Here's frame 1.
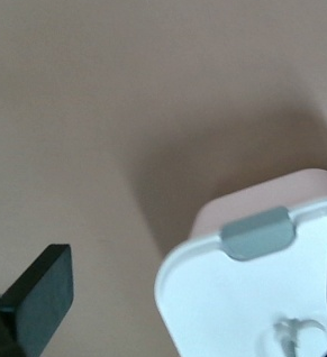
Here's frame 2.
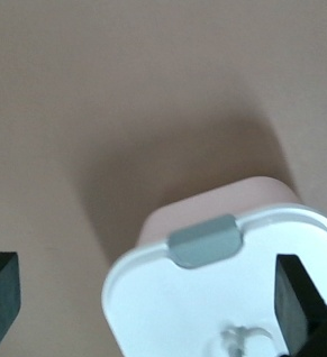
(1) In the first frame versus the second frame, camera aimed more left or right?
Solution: Left.
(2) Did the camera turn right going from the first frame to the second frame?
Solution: Yes.
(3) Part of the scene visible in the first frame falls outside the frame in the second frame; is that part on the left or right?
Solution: Left.
